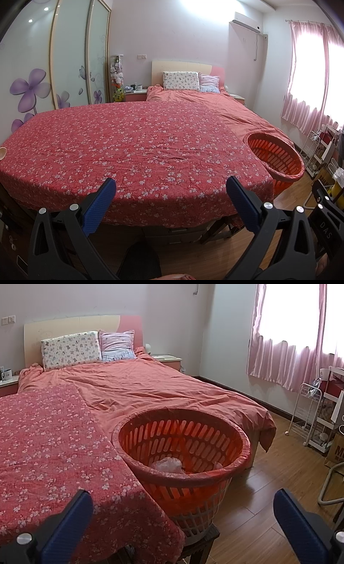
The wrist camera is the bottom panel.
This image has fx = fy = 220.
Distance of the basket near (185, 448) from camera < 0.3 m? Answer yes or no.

no

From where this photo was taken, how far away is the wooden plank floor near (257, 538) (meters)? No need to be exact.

Relative to the camera, the wooden plank floor near (257, 538) sits at a depth of 1.0 m.

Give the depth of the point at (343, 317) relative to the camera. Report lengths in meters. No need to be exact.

The picture puts the point at (343, 317) at a depth of 1.5 m.

